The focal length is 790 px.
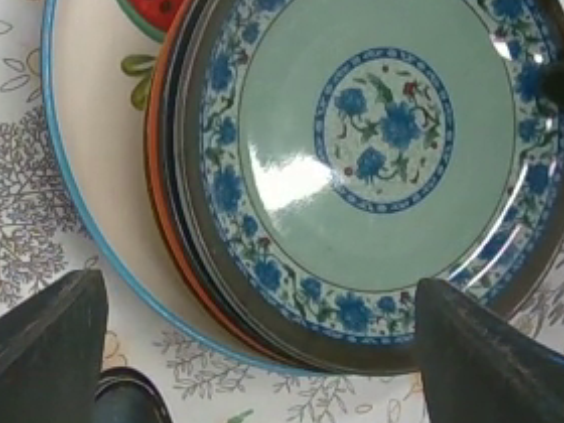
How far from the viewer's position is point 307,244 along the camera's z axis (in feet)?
0.81

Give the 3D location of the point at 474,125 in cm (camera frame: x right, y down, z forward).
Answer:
(6.6, -3.0, 27.4)

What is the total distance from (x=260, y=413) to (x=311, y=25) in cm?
14.2

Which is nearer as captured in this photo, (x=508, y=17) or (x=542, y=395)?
(x=542, y=395)

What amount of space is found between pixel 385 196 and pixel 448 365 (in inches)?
5.55

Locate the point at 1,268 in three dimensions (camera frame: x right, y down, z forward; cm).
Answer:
(-8.9, 1.8, 25.0)

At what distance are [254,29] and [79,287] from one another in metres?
0.12

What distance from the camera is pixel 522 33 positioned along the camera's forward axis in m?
0.27

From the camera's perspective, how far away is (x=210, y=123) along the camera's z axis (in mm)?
224

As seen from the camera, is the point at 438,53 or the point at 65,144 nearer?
the point at 65,144

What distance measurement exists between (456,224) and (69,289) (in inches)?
6.70

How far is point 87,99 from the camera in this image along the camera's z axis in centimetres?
23.7

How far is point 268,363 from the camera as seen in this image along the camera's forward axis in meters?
0.25

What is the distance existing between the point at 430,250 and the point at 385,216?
21mm

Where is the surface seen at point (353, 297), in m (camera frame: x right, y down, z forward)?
(0.023, 0.027, 0.254)

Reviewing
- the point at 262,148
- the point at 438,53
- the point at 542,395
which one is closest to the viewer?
the point at 542,395

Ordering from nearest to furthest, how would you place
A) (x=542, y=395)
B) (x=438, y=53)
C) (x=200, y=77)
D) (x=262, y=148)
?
1. (x=542, y=395)
2. (x=200, y=77)
3. (x=262, y=148)
4. (x=438, y=53)

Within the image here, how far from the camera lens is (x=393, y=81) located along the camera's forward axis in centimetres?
25.9

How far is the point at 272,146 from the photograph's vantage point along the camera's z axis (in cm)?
24.1

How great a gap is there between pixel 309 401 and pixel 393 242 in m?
0.08

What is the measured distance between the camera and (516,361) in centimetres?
10.0

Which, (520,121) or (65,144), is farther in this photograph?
(520,121)

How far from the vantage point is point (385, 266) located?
0.26 meters
